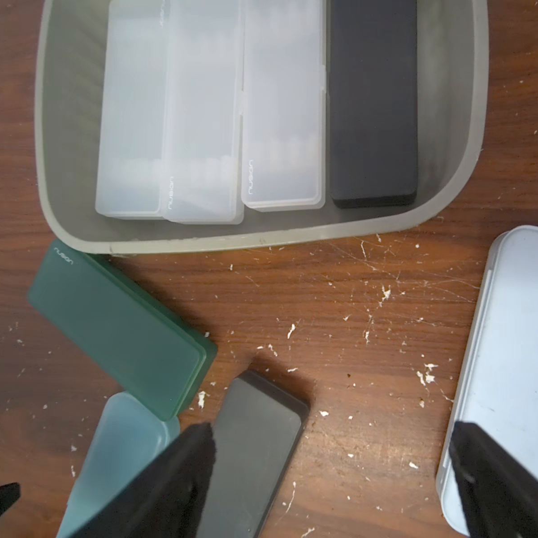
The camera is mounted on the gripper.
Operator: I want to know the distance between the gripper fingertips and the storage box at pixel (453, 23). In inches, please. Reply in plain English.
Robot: The gap is 10.5 inches.
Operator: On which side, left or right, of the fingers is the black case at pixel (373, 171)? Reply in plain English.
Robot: Right, judging by the image.
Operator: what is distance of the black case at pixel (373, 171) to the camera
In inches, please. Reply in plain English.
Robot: 8.9 inches from the camera.
